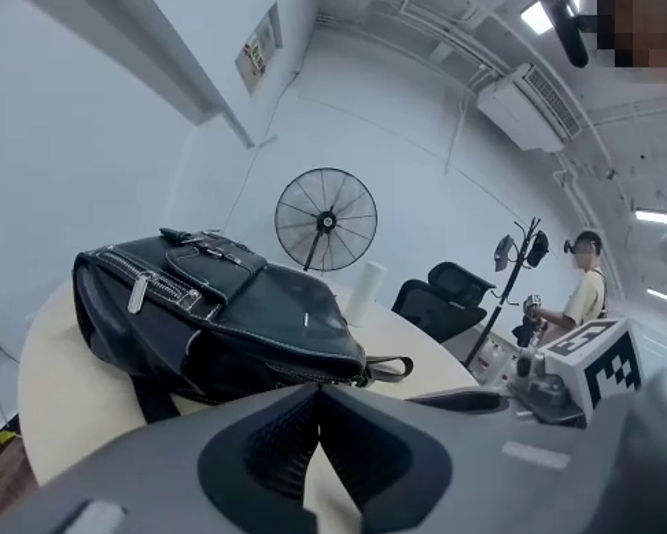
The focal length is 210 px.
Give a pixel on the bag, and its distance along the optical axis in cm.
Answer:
(231, 324), 15.4 cm

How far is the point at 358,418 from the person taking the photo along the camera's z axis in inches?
2.80

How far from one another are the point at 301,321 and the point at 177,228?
1242mm

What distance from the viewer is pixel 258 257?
0.328m

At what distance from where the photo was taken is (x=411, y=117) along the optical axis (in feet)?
5.831

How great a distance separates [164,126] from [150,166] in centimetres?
19.6

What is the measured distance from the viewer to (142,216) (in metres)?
0.758

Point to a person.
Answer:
(583, 297)

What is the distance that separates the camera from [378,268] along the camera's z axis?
1.682 feet

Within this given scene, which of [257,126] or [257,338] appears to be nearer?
[257,338]

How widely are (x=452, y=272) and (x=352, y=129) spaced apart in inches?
59.83

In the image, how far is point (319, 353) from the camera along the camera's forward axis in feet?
0.553

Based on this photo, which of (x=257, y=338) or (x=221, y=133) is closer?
(x=257, y=338)

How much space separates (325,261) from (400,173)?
3.571 feet

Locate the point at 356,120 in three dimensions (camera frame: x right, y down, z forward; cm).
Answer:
(22.1, -132.7, 168.9)

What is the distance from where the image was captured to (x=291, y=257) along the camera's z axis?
158.4cm

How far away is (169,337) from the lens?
0.121m

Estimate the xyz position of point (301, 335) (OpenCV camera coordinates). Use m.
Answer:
(-0.033, 0.072, 0.207)

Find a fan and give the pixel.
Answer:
(324, 221)

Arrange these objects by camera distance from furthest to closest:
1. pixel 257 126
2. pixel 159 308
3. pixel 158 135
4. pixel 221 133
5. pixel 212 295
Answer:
pixel 257 126, pixel 221 133, pixel 158 135, pixel 212 295, pixel 159 308
